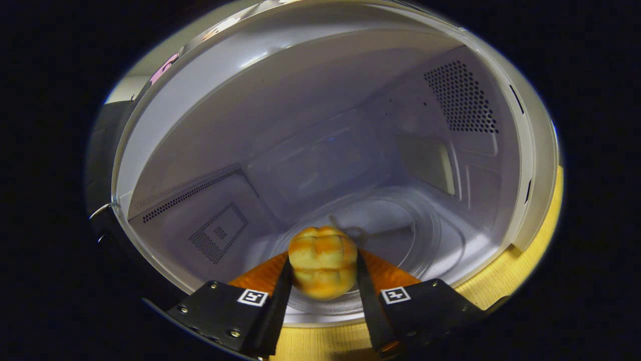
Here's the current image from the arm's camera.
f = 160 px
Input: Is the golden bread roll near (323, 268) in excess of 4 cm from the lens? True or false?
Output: True.
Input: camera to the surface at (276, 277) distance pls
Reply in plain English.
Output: 9.1 cm or so.
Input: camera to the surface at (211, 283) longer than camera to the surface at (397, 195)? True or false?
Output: False.
